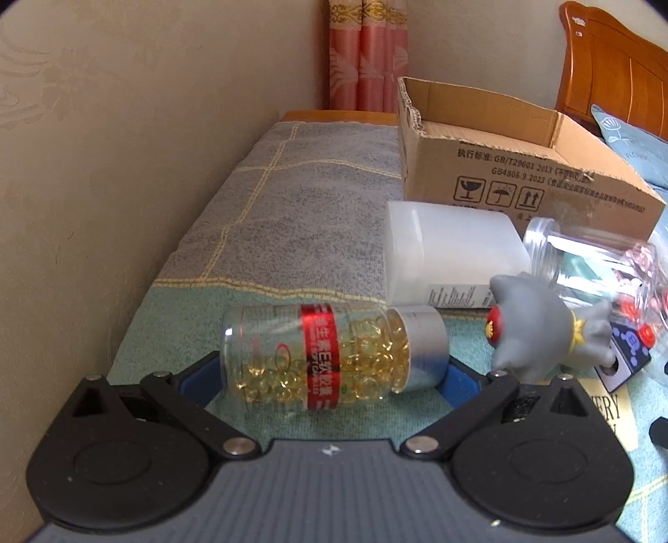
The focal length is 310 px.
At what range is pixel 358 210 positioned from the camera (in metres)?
0.240

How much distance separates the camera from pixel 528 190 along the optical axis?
6.94 inches

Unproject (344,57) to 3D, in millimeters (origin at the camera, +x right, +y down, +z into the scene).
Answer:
(31, -498, 562)

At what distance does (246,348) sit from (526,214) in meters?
0.205

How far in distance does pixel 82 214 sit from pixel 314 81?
617 millimetres

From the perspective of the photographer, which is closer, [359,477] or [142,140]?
[359,477]

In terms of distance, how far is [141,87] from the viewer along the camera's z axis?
0.162 meters

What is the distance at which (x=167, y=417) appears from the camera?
0.073 metres

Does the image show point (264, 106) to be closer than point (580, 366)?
No

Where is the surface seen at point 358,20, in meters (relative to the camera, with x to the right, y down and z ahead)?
(0.061, -0.559, 0.493)

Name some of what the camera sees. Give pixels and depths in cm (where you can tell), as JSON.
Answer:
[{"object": "white plastic container", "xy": [451, 255], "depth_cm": 15.5}, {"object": "clear jar", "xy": [585, 259]}, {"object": "clear capsule bottle", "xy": [330, 357]}]

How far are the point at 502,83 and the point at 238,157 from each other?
131.9cm

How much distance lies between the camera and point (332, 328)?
0.119 meters

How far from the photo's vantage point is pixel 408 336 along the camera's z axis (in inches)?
4.63

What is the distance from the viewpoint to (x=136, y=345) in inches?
6.50

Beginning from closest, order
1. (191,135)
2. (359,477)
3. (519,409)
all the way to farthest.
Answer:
(359,477) < (519,409) < (191,135)

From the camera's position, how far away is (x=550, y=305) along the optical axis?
12.7 cm

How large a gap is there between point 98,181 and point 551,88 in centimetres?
161.0
